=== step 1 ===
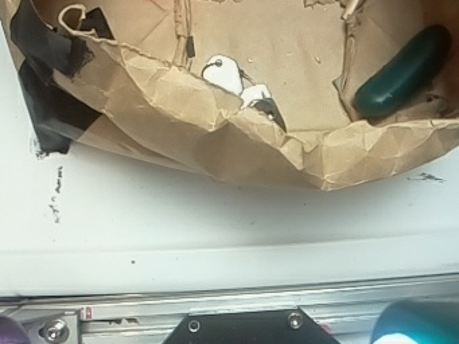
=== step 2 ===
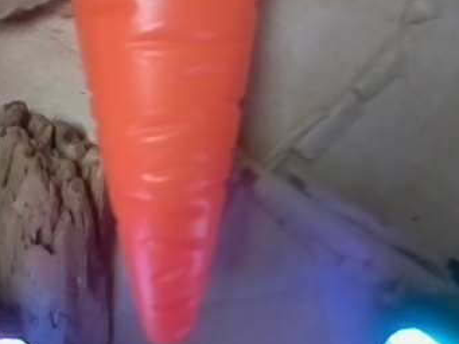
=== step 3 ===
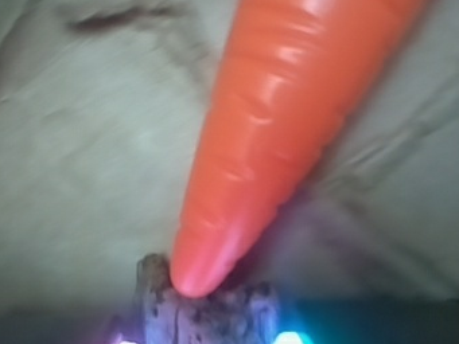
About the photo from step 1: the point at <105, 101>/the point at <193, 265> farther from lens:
The point at <193, 265>.
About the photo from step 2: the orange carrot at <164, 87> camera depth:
2.1 in.
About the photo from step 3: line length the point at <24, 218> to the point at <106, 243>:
0.7 in.
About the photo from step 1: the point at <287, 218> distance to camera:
11.2 in.
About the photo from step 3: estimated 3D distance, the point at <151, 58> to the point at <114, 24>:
0.4 in.
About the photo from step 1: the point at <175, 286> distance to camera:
11.0 in.
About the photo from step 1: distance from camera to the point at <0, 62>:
11.2 in.
